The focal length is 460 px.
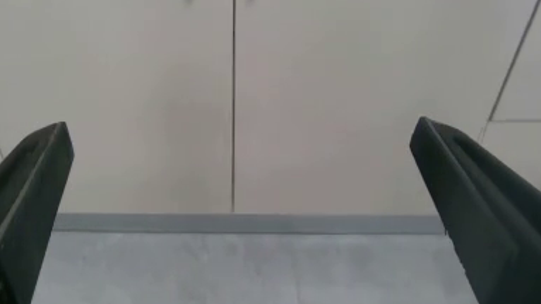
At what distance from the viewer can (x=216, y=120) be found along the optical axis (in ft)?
2.408

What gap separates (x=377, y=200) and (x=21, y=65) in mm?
644

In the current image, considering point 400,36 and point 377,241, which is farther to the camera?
point 377,241

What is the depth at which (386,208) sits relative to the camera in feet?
2.897

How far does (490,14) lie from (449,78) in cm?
10.1

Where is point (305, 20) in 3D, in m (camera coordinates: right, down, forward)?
(0.046, -0.182, 0.647)

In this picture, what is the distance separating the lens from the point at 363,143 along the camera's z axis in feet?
2.575

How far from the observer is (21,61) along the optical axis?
2.110 ft

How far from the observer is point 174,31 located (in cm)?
63.8

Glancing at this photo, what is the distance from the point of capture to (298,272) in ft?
3.008

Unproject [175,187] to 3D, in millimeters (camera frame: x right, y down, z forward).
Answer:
(-173, 64, 815)

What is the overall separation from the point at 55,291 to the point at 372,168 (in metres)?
0.628

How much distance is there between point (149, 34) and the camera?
636mm

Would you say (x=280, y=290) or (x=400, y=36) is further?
(x=280, y=290)

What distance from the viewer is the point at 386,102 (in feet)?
2.428

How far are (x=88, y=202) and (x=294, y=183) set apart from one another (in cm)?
38.4

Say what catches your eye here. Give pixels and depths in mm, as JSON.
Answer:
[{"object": "pale cupboard fronts", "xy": [353, 37], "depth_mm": 670}]
